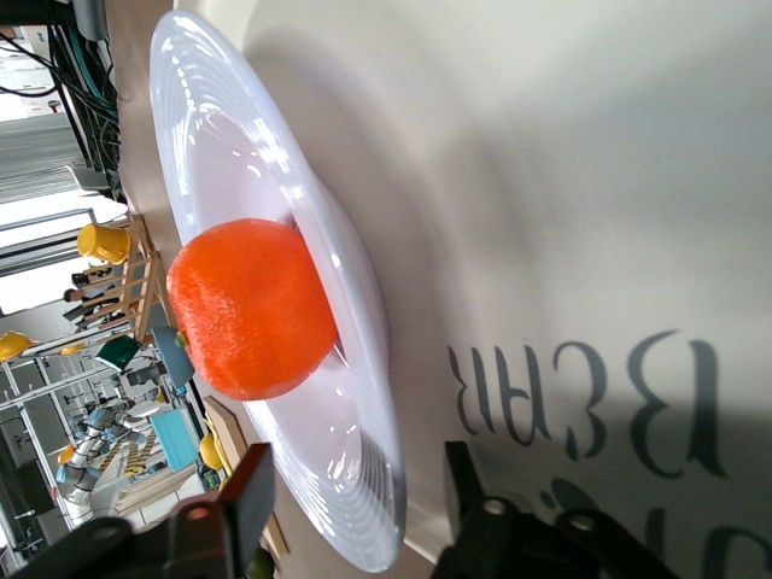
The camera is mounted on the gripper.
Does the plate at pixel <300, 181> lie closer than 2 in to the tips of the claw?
No.
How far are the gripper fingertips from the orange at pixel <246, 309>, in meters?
Something like 0.066 m.
